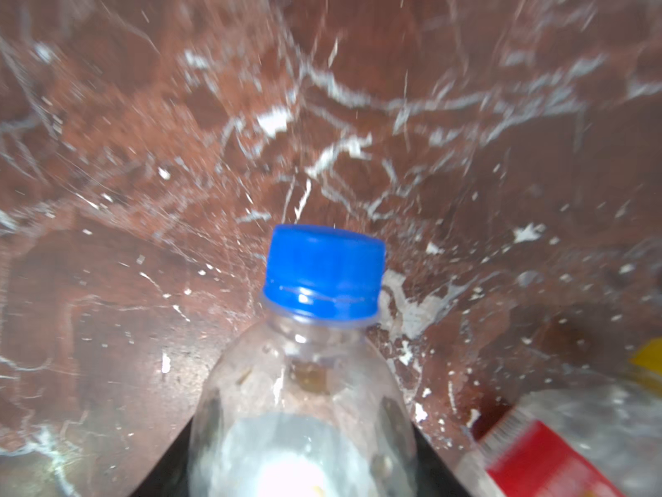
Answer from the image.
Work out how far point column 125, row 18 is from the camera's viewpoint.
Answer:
Maybe 17.3 cm.
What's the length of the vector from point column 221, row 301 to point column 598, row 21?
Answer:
My estimate is 26.0 cm.
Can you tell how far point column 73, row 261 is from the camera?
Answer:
It's about 16.7 cm away.
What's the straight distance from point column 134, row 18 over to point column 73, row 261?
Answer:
Close to 15.8 cm.
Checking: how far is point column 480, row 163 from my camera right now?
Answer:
Estimated at 17.2 cm.
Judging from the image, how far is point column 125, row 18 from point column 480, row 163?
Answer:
Somewhere around 24.4 cm.
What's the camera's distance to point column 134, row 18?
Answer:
Maybe 17.3 cm.
